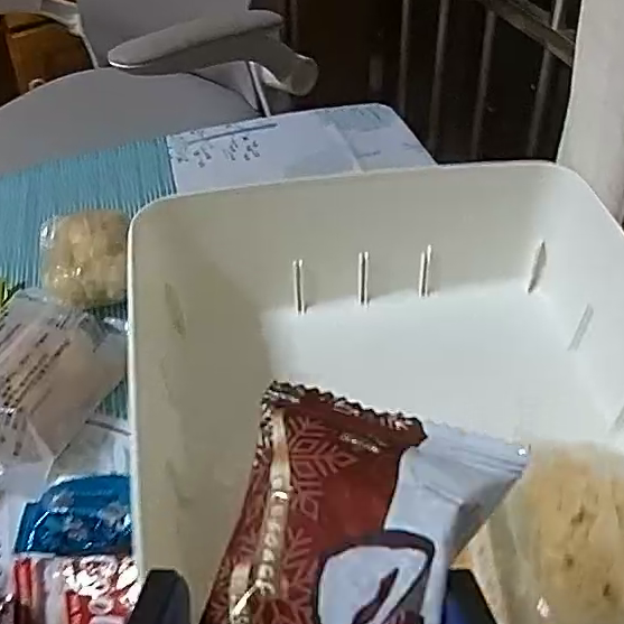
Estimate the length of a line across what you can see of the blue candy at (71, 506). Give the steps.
Physical size: about 3.6 cm
Endpoints: (71, 478), (73, 557)
Size in the image = sqrt((73 - 71)^2 + (557 - 478)^2) = 79 px
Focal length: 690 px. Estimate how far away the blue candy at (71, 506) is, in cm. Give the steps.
Distance = focal length * physical size / size in the image = 690 * 3.6 / 79 = 31.4 cm
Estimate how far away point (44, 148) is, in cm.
91.4
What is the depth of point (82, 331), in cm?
34.5
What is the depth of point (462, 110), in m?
0.806
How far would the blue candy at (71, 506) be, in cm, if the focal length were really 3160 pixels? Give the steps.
Distance = focal length * physical size / size in the image = 3160 * 3.6 / 79 = 144.0 cm
